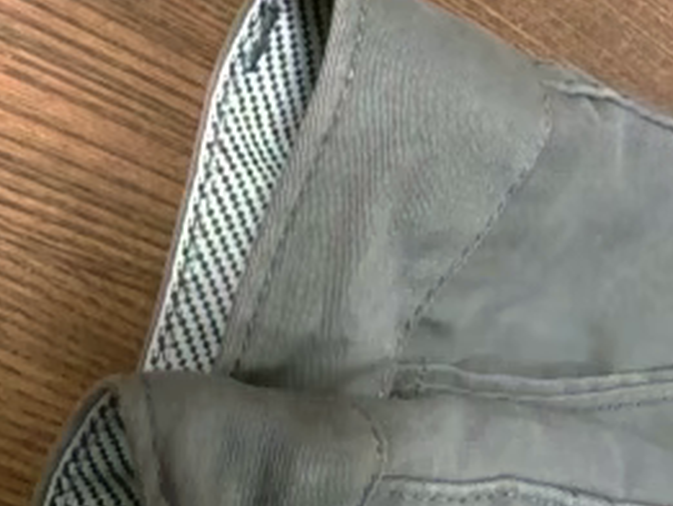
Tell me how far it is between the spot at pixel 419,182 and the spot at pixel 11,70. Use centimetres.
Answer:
6.7cm.
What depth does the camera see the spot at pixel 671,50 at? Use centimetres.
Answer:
19.1cm.
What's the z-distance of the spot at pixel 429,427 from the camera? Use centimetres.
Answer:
14.5cm.
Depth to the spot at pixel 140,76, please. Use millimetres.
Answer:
122mm.
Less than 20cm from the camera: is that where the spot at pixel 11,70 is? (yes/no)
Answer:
Yes.
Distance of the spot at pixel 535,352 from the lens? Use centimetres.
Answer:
16.3cm.
